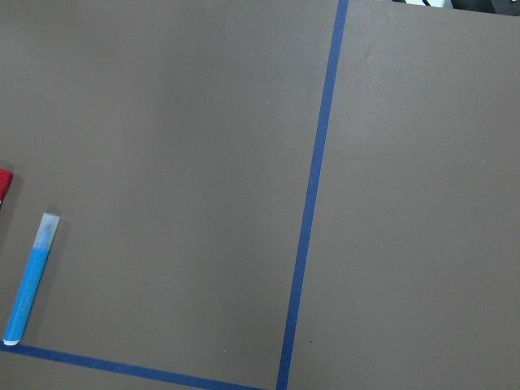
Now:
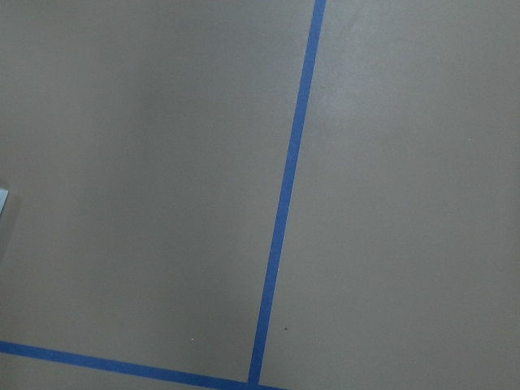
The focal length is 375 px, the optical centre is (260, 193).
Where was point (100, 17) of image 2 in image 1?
[138, 58]
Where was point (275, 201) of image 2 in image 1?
[299, 222]
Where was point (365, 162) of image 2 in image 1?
[382, 185]
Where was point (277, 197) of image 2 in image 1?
[300, 218]
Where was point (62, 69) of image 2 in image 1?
[105, 106]
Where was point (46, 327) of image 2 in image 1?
[93, 338]
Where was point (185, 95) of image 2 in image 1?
[215, 126]
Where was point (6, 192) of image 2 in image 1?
[58, 218]
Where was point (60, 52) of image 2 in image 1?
[103, 90]
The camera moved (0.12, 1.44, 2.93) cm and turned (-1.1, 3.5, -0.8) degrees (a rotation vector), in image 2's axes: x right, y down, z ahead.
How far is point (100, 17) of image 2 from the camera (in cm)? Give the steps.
In image 1: (138, 58)
Lens distortion: small
Corrected for the turn = (138, 58) rotated by (1.1, -3.5, 0.8) degrees = (113, 45)
Shift in y = 45 - 17 = 28 px
Pixels from centre = 45 - 193 = -148 px
Depth = (focal length * move down - pixels from centre * move ahead) / shift = (375 * 1.44 - (-148) * 2.93) / 28 = (540 - (-433.64)) / 28 = 973.64 / 28 = 34.8 cm
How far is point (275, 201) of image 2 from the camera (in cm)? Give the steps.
In image 1: (299, 222)
Lens distortion: small
Corrected for the turn = (299, 222) rotated by (1.1, -3.5, 0.8) degrees = (276, 215)
Shift in y = 215 - 201 = 14 px
Pixels from centre = 215 - 193 = 22 px
Depth = (focal length * move down - pixels from centre * move ahead) / shift = (375 * 1.44 - 22 * 2.93) / 14 = (540 - 64.46) / 14 = 475.54 / 14 = 34.0 cm
